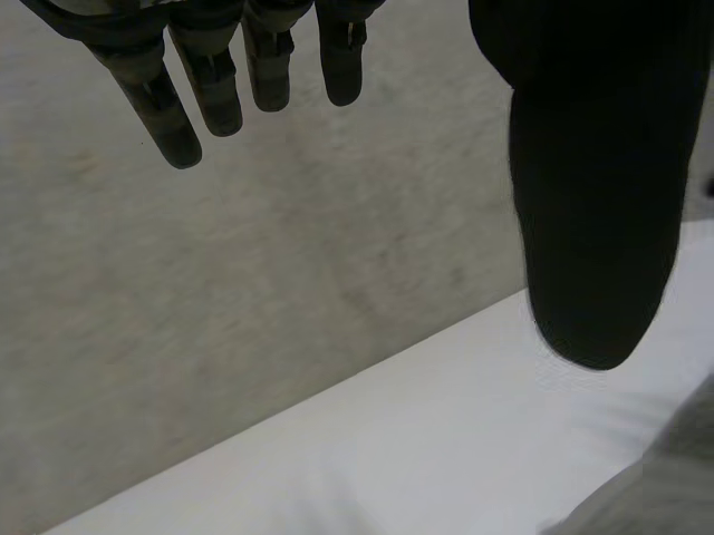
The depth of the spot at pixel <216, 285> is 613 mm.
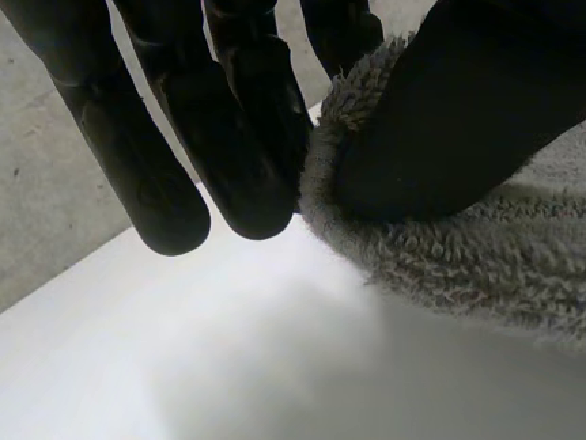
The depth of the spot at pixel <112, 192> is 536 mm.
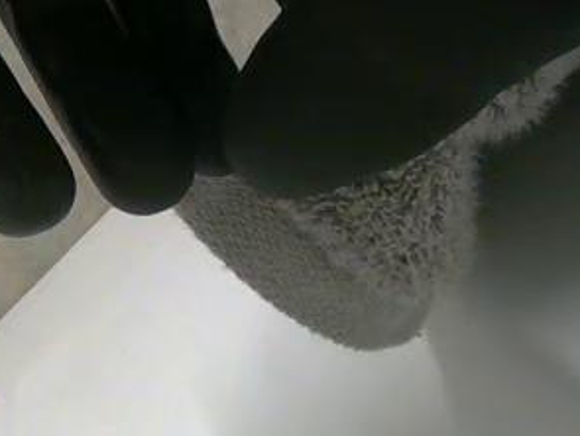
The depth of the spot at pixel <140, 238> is 532 mm.
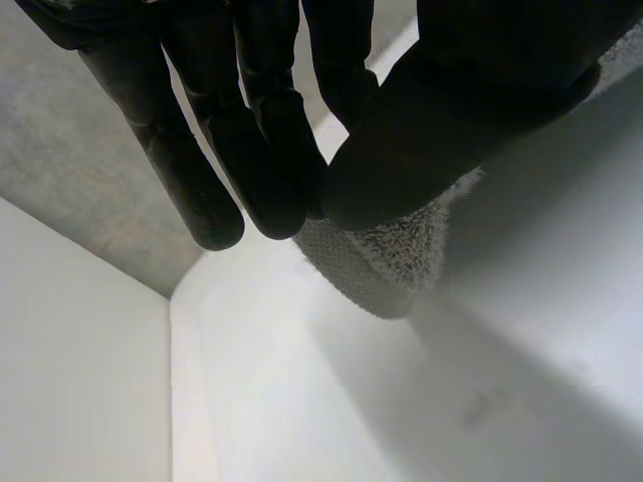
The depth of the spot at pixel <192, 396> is 439 mm.
